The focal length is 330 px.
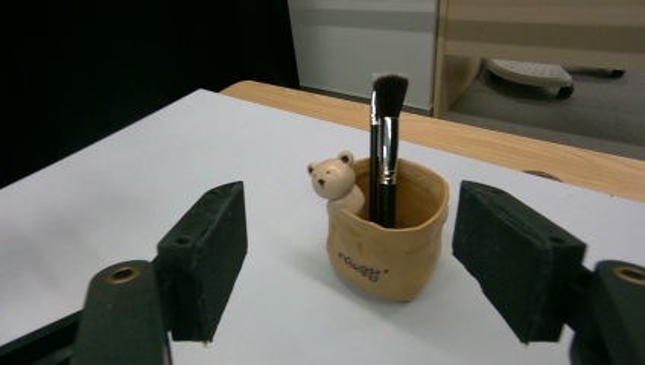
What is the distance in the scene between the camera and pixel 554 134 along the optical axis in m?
1.349

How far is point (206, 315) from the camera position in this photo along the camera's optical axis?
0.233ft

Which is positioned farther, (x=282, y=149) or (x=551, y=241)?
(x=282, y=149)

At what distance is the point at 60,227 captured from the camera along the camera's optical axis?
0.350 m

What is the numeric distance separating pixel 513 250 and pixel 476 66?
1.974 m

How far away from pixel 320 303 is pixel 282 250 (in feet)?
0.206

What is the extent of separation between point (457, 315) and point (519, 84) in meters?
1.864

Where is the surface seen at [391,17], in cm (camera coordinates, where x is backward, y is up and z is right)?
(-134.1, 67.2, 28.6)

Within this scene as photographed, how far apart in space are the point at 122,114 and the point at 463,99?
4.930 feet

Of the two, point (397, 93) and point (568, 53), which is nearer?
point (397, 93)

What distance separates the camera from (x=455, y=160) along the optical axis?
346 millimetres

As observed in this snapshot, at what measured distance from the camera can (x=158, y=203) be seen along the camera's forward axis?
1.185 feet

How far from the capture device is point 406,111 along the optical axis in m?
1.558

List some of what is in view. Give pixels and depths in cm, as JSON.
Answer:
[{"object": "black makeup brush", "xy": [385, 145], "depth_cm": 22.6}, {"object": "cup", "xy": [388, 236], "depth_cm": 18.9}]

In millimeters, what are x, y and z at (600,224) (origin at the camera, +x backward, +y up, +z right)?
(-261, -33, 222)

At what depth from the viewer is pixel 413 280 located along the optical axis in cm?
21.5

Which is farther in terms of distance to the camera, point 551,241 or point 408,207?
point 408,207

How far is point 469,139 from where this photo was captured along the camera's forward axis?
406 mm
